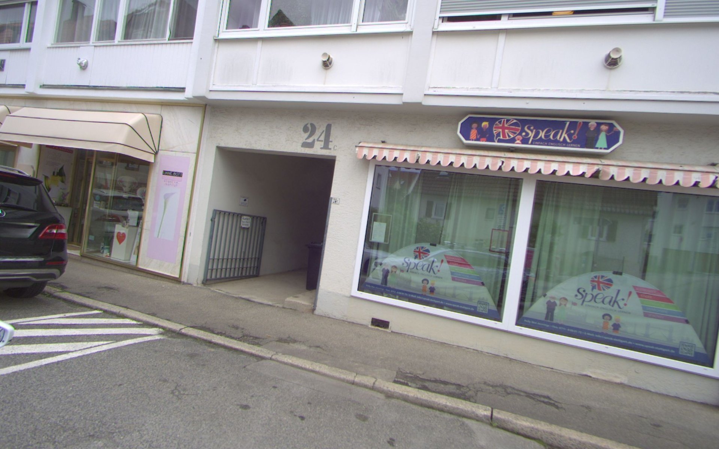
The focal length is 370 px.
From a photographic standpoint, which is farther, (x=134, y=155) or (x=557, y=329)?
(x=134, y=155)

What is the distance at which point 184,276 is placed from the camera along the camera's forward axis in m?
7.11

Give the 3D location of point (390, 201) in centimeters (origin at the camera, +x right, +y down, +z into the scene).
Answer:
(47, -53, 601)

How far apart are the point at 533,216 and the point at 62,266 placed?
6383 mm

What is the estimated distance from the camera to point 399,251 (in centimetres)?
586

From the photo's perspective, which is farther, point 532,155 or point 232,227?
point 232,227

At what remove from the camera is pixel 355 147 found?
20.0 feet

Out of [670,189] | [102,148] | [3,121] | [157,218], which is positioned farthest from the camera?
[3,121]

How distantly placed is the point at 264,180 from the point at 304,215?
7.23ft

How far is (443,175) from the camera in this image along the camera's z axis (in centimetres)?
572

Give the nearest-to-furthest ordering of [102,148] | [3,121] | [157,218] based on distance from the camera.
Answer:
1. [102,148]
2. [157,218]
3. [3,121]

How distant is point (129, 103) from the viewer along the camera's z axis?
303 inches

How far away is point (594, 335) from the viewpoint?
16.1 feet

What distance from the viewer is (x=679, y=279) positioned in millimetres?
4707

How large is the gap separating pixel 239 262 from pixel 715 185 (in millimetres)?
7947

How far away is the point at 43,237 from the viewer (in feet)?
15.6

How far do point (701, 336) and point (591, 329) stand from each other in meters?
1.20

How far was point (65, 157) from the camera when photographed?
919 cm

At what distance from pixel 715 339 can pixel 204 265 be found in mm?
7867

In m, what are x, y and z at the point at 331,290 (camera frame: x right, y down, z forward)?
(-0.49, 0.89, 6.15)

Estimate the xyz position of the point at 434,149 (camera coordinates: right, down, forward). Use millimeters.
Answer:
(1089, -1213, 5462)

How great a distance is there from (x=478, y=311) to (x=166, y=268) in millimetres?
5836

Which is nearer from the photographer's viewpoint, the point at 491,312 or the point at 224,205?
the point at 491,312
